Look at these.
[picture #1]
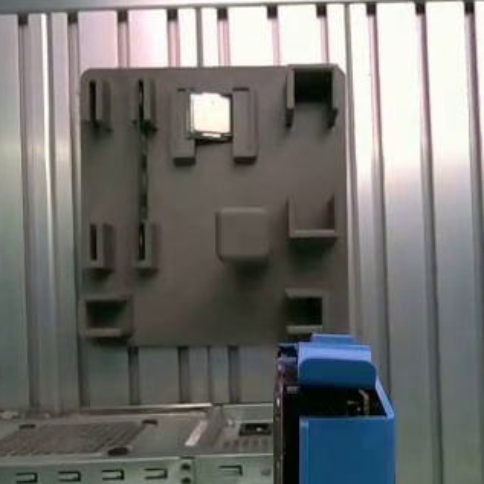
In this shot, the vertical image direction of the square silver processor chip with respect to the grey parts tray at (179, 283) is up.
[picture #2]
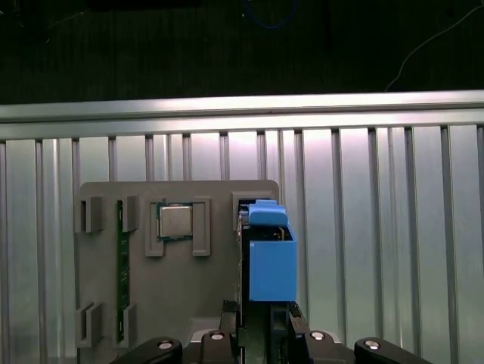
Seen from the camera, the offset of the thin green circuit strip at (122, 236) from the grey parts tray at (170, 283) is 0.043 metres left, 0.051 metres up and 0.016 metres back.
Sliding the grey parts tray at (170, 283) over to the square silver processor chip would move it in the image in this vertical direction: up.
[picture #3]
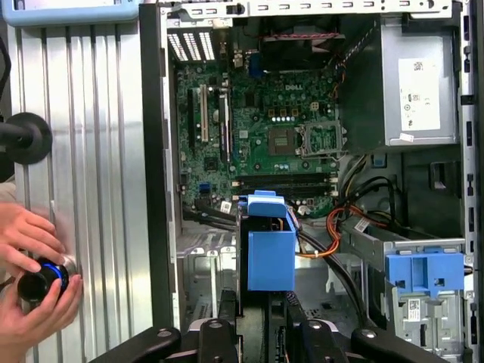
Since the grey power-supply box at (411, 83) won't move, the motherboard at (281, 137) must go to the right in the image to meet it.
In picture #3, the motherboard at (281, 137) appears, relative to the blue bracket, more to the left.
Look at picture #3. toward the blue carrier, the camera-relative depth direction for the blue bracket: closer
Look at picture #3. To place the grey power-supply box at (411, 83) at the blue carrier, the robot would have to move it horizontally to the left in the image.
